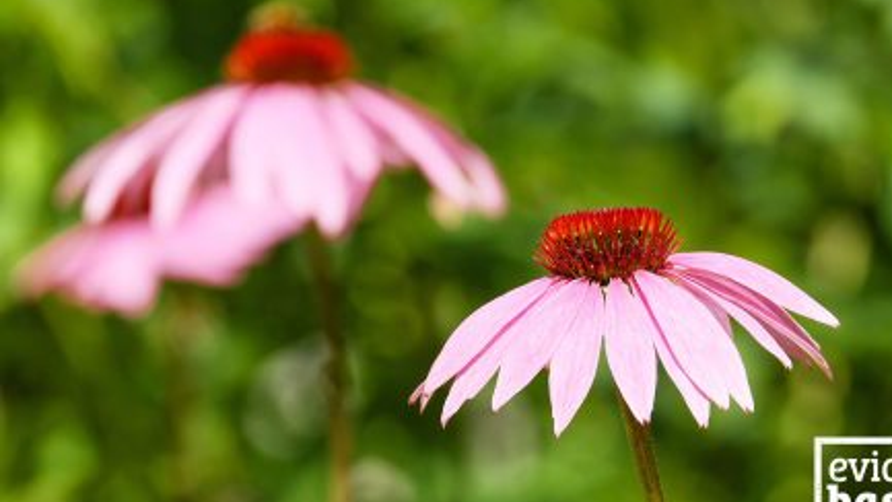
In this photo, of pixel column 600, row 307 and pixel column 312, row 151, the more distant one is pixel column 312, row 151.
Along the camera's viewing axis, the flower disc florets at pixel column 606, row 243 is 54.8 centimeters out.
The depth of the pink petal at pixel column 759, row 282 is 50.3 centimeters.
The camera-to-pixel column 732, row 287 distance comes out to 51.8 centimeters.
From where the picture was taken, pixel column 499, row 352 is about 50.8 centimeters away.
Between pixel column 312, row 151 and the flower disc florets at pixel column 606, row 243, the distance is 19.2 centimeters.
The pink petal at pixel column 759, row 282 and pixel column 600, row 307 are 3.5 centimeters apart.
